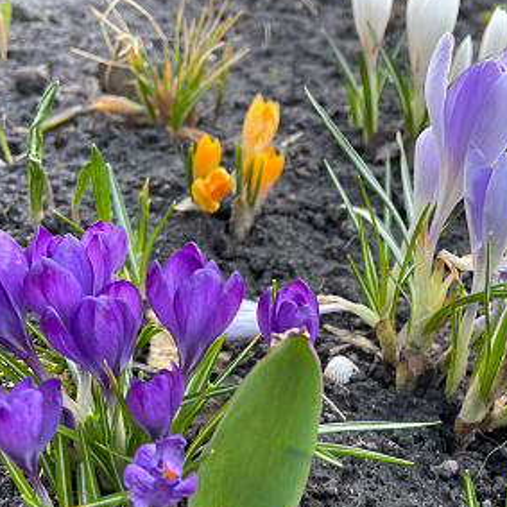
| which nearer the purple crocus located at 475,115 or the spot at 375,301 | the purple crocus located at 475,115 |
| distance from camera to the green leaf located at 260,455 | 0.431 meters |
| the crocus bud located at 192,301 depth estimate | 0.435 meters |
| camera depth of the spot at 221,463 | 0.436 meters |
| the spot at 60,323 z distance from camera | 0.416 meters |
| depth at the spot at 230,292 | 0.438 meters |
